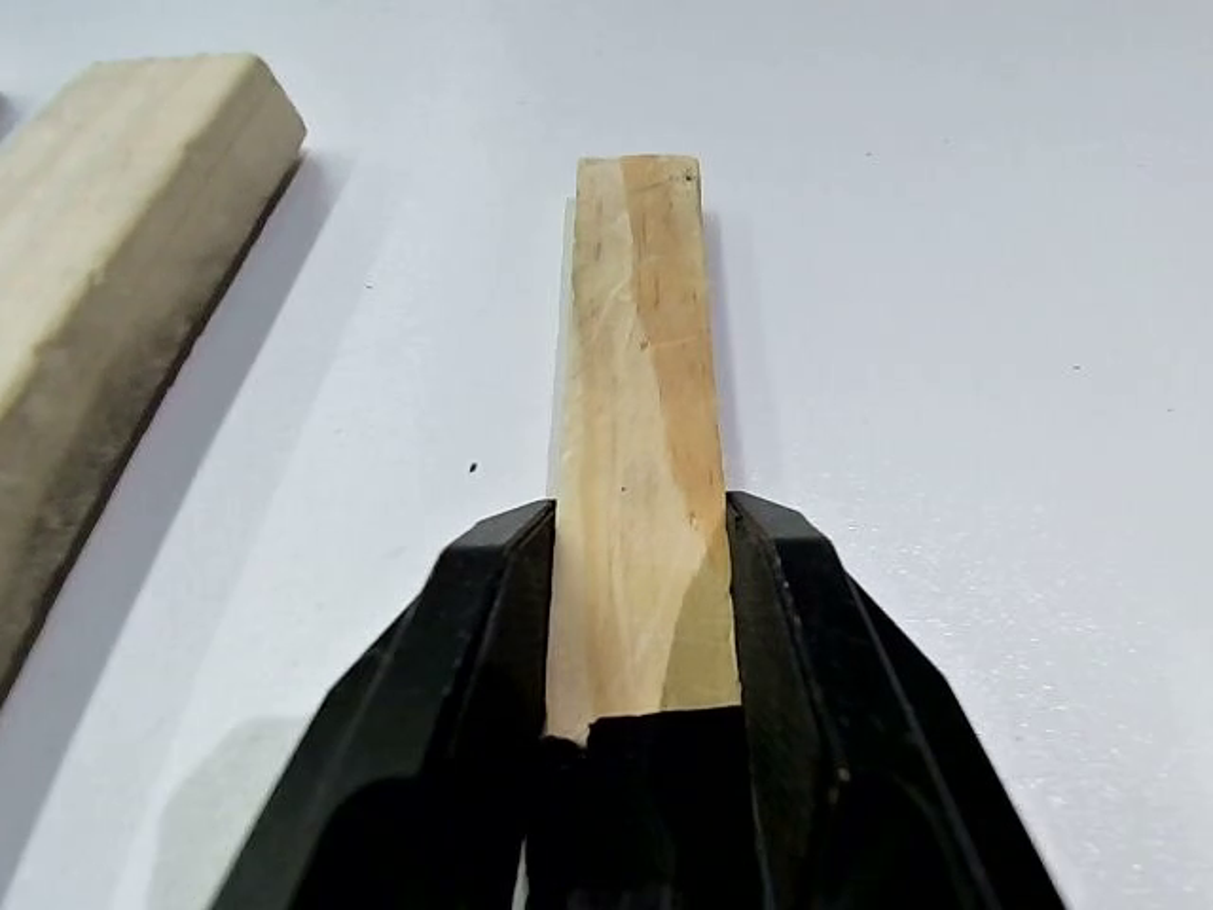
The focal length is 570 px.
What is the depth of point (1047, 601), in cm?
9.6
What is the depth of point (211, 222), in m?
0.110
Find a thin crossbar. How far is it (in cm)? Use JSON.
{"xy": [639, 323], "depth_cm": 11.3}
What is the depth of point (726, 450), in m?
0.109
